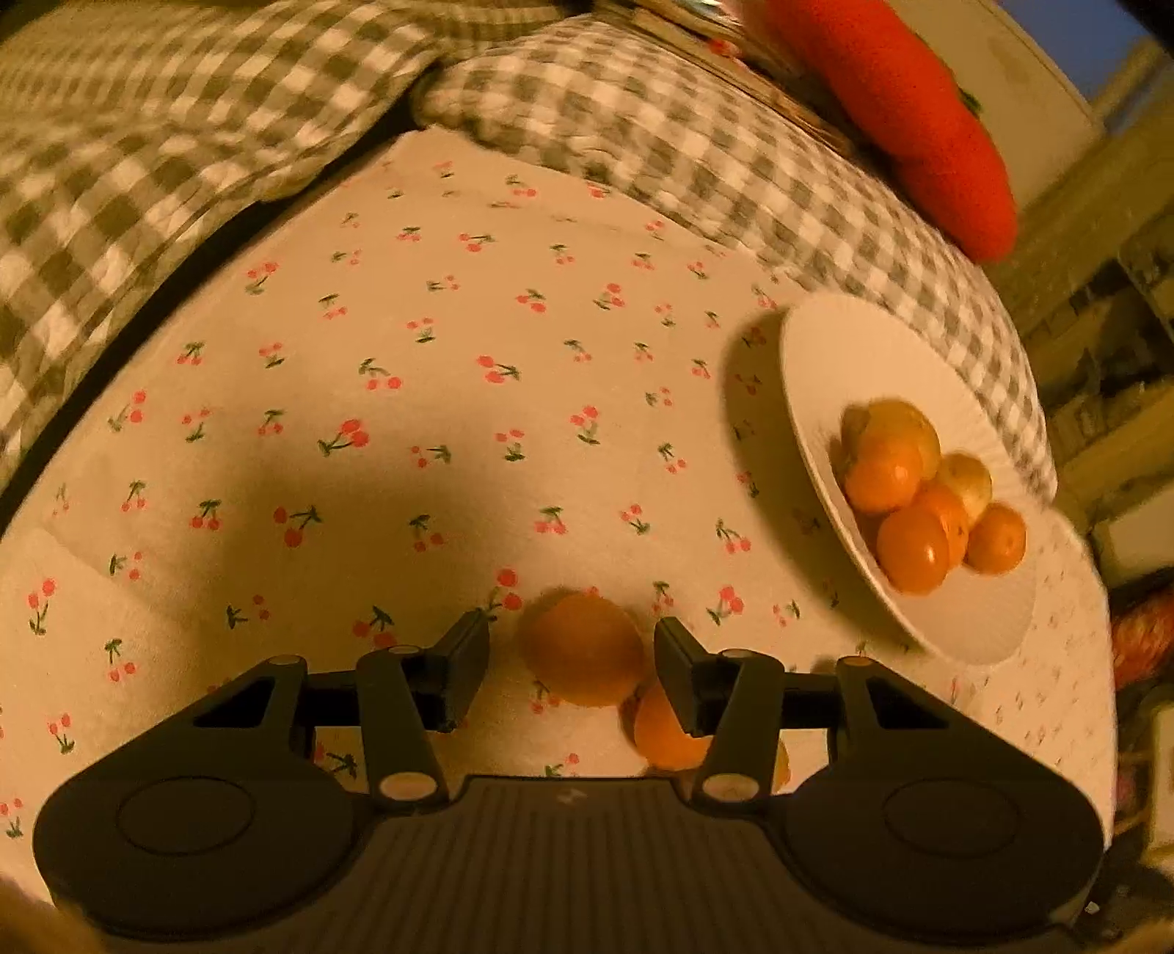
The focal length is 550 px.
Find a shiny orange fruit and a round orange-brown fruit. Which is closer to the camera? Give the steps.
Shiny orange fruit: at (910, 538), depth ≈ 17.9 cm
Round orange-brown fruit: at (585, 650), depth ≈ 14.8 cm
Comparison: 14.8 < 17.9
Closer to the camera: round orange-brown fruit
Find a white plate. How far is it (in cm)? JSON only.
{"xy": [845, 352], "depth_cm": 25.5}
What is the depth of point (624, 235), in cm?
26.5
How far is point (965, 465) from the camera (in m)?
0.219
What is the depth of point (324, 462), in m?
0.167
